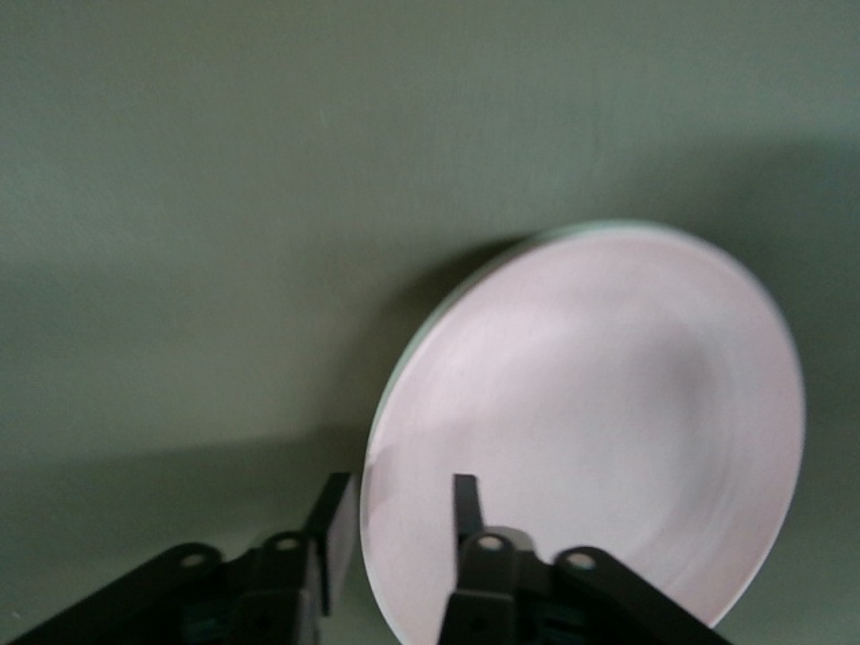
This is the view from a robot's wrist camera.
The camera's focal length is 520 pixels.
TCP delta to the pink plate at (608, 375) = 0.076m to the right, 0.041m up and 0.036m forward.
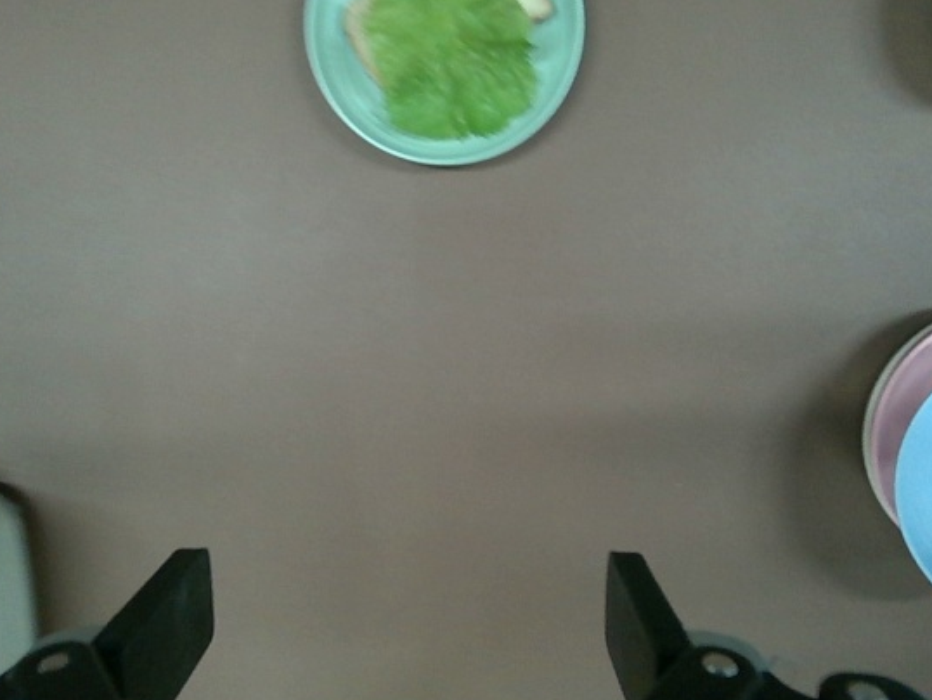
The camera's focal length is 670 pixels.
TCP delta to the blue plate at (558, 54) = 0.088m to the right, 0.239m up and 0.343m forward.
